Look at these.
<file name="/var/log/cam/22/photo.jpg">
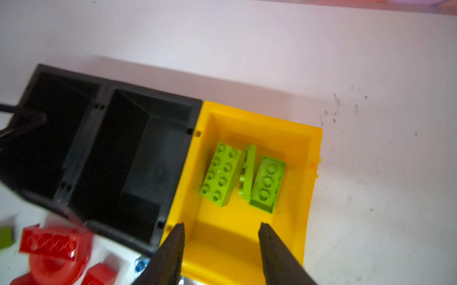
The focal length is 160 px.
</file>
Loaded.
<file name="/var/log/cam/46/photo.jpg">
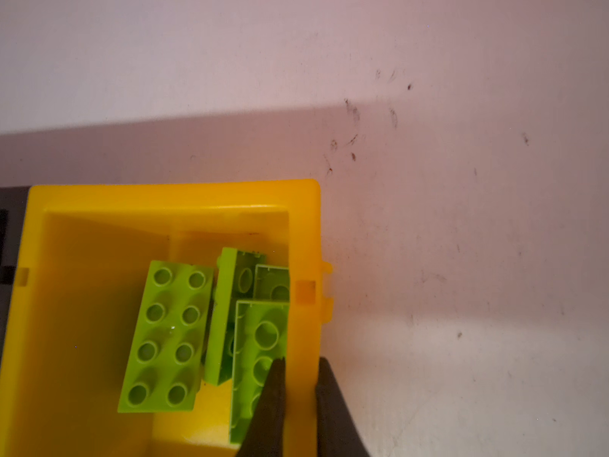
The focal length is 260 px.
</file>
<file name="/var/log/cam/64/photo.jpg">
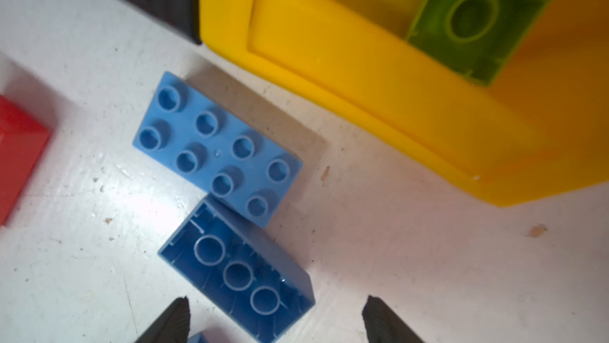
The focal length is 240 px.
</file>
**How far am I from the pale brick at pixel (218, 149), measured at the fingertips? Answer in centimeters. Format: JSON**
{"value_cm": 6.5}

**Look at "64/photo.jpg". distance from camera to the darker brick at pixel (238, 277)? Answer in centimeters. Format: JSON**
{"value_cm": 10.7}

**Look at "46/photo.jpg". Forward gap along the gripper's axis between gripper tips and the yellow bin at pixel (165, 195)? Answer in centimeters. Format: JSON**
{"value_cm": 3.4}

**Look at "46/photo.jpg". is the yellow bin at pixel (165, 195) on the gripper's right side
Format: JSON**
{"value": false}

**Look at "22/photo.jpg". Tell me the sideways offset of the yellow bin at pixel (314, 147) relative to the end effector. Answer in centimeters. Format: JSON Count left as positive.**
{"left_cm": -9.0}

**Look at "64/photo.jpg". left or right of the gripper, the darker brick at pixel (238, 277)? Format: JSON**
{"value": "left"}

